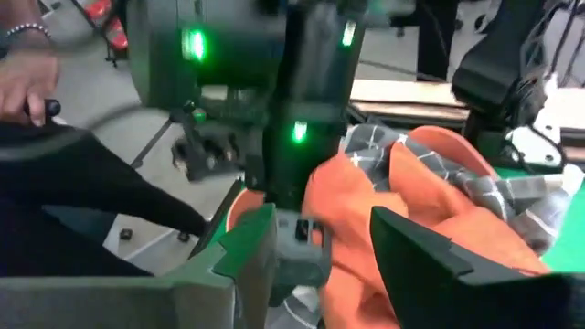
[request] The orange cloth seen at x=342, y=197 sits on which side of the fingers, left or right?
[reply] Going by the photo, right.
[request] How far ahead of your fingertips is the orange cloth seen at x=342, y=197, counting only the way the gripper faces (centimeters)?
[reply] Something like 6.2 centimeters.
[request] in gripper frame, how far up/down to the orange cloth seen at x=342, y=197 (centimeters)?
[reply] It's 2.4 centimeters down.
